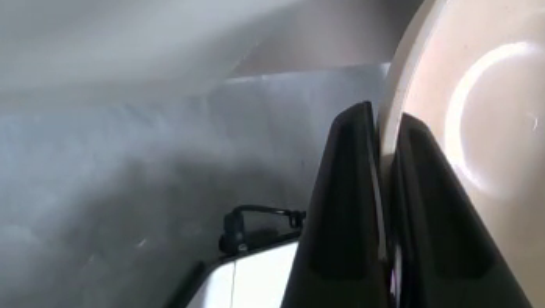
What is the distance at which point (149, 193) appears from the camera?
76.4cm

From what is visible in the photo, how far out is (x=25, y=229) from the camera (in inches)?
27.37

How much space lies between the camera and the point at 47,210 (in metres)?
0.707

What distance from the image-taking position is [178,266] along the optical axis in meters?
0.776

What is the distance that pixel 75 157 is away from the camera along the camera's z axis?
725 mm

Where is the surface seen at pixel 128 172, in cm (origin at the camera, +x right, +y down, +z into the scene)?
(-20.0, 2.6, 75.2)

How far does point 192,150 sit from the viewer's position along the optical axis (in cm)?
79.6

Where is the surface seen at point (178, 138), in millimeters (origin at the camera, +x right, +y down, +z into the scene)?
(-138, -24, 787)

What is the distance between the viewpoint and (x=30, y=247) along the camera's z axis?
2.281 feet

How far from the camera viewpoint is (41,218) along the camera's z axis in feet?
2.304

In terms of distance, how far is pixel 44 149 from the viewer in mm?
709

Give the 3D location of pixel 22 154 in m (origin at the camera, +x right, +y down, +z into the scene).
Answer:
(-0.316, 0.000, 0.698)
